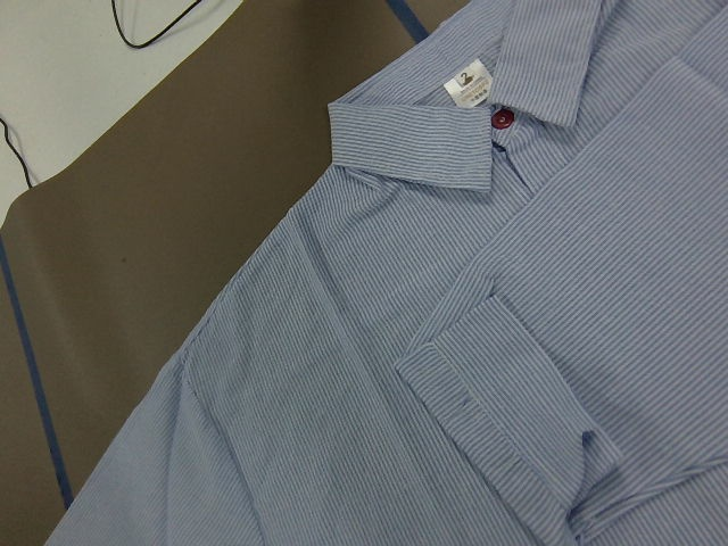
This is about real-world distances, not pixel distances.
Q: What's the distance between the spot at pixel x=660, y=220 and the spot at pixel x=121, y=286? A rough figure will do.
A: 37 centimeters.
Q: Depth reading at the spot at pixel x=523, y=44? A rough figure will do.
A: 30 centimeters.
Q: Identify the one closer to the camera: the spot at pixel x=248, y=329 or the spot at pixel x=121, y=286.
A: The spot at pixel x=248, y=329.
